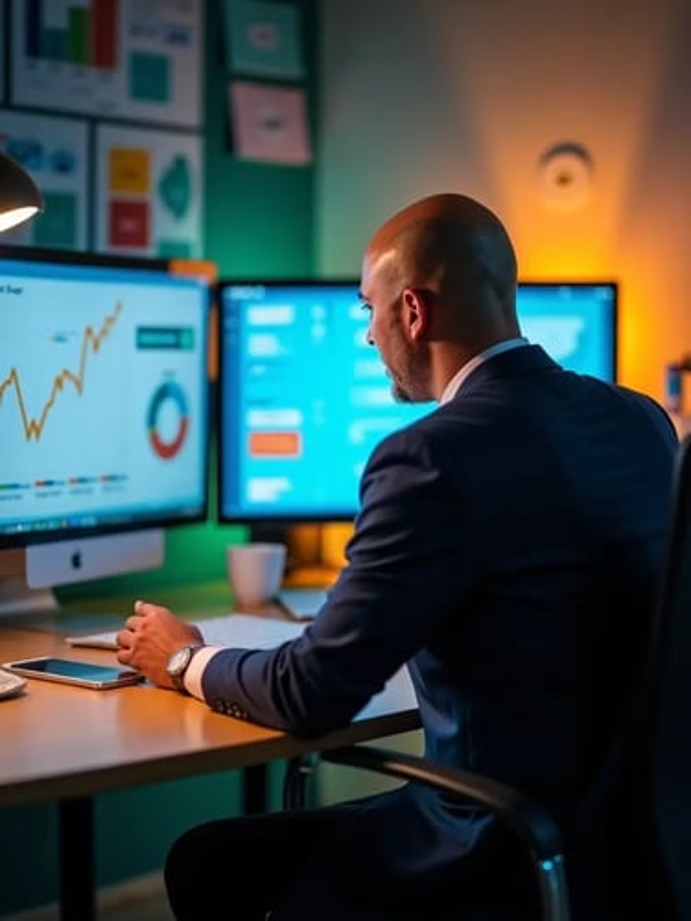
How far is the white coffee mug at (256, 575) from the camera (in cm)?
249.8
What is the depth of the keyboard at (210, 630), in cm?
219.3
